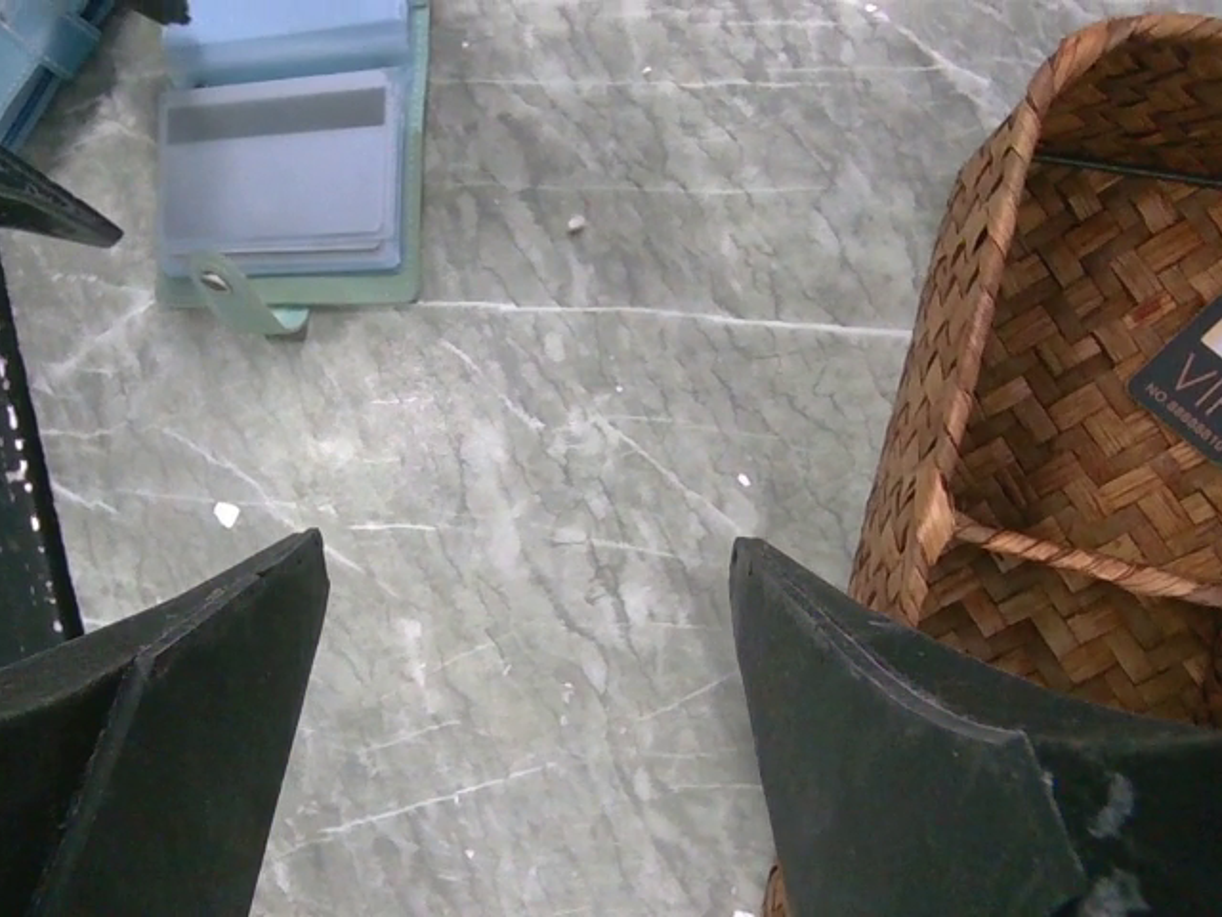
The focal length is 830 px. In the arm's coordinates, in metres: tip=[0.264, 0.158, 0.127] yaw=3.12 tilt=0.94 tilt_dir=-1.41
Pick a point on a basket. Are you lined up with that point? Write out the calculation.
Basket: pixel (1018, 444)
Spot straight below the gripper: (625, 530)
Offset right in the picture: about 0.114 m
Offset up in the picture: about 0.026 m
Picture right, in the arm's axes = (cos(yaw), sin(yaw)) = (cos(3.12), sin(3.12)) = (-1.000, 0.022)
Picture up, in the arm's axes = (-sin(yaw), cos(yaw)) = (-0.022, -1.000)
Move = offset right * picture right + offset up * picture up = 0.114 * (-1.000, 0.022) + 0.026 * (-0.022, -1.000) = (-0.115, -0.023) m
Target = tip + move = (0.264, 0.158) + (-0.115, -0.023) = (0.149, 0.135) m
Length of the move = sqrt((-0.115)^2 + (-0.023)^2) = 0.117 m
Lined up (within 0.02 m)? 0.117 >= 0.02, so no
